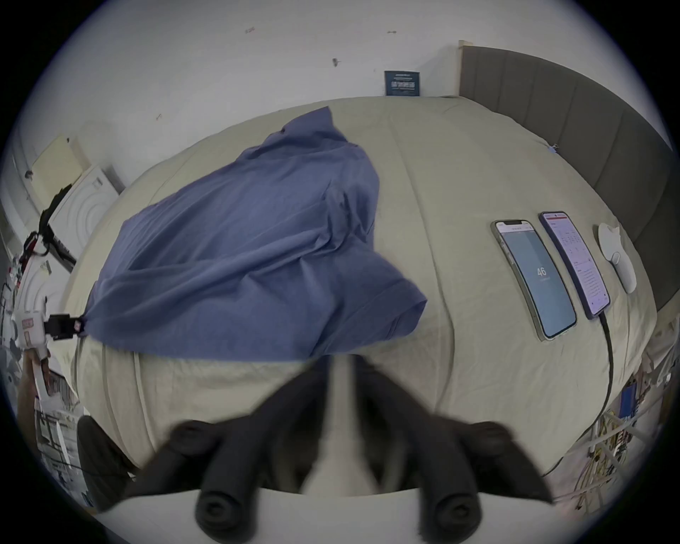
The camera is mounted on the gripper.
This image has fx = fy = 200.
Is the point at (238, 353) nearer than 7 centimeters to the camera or not? Answer: No
the point at (224, 209) further from lens than the point at (429, 157) Answer: No
Need to know the nearer one: the point at (331, 169) or the point at (504, 248). Answer: The nearer one is the point at (504, 248).
Tell which is farther away: the point at (329, 212) or the point at (474, 173). Answer: The point at (474, 173) is farther.
